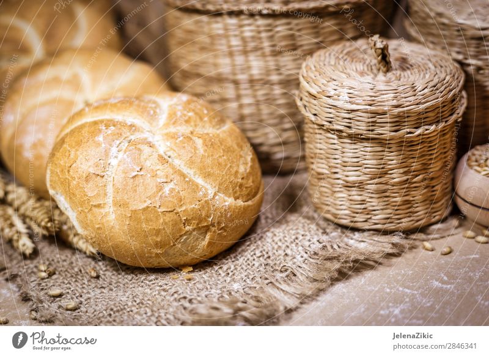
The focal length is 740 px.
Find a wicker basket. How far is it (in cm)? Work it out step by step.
Position in the image: (381, 132)
Opposite edges: (376, 37), (387, 229)
Size in pixels = √((387 - 376)² + (229 - 37)²) = 192 px
Real size ≈ 10.5 cm
Depth = focal length × real size / size in pixels = 740 × 10.5 / 192 = 40.5 cm
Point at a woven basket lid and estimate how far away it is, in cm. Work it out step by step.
Position in the image: (379, 88)
Opposite edges: (301, 88), (461, 87)
Size in pixels = √((461 - 301)² + (88 - 87)²) = 160 px
Real size ≈ 8.5 cm
Depth = focal length × real size / size in pixels = 740 × 8.5 / 160 = 39.3 cm
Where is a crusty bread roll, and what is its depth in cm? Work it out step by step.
Position in the image: (156, 180)
Opposite edges: (50, 159), (261, 198)
Size in pixels = √((261 - 50)² + (198 - 159)²) = 215 px
Real size ≈ 11.4 cm
Depth = focal length × real size / size in pixels = 740 × 11.4 / 215 = 39.2 cm
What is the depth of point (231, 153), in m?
0.410
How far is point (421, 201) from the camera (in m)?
0.414
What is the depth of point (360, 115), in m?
0.384
